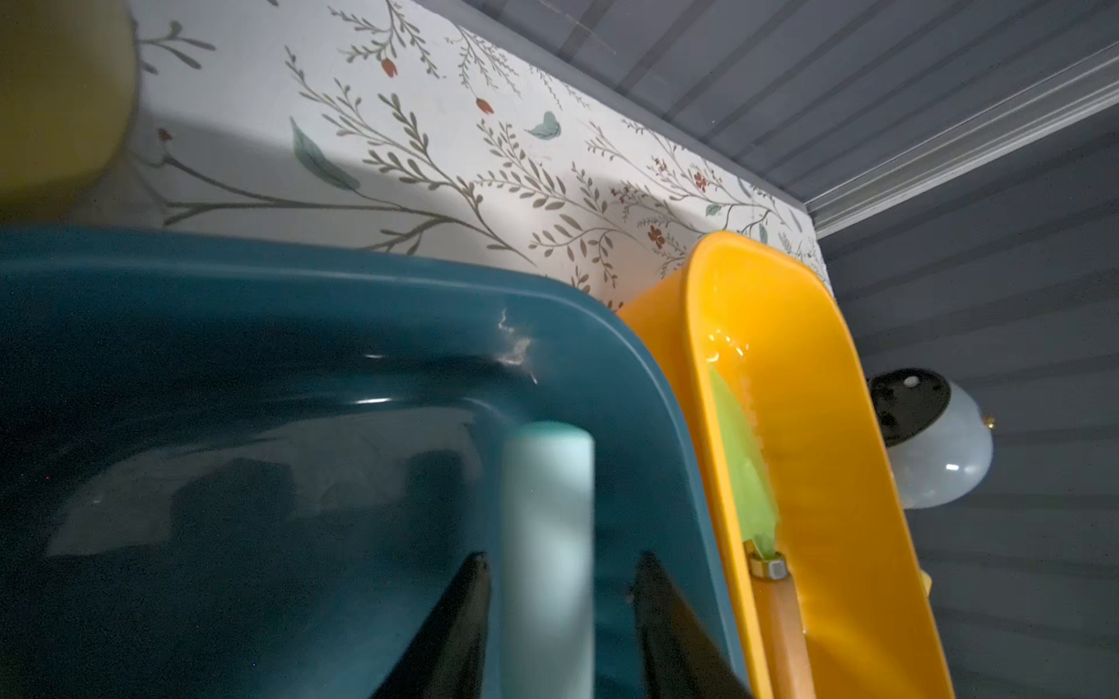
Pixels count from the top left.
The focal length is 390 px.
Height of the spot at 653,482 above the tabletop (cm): 5.1
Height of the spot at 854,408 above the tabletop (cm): 5.6
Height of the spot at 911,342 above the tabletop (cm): 3.0
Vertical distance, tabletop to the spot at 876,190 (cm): 5.0
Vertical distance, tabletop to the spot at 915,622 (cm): 5.9
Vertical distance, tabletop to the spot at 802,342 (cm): 4.3
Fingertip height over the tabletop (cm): 4.9
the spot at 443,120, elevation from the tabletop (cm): 0.0
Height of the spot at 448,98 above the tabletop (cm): 0.0
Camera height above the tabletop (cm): 13.5
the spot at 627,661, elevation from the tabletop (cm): 2.7
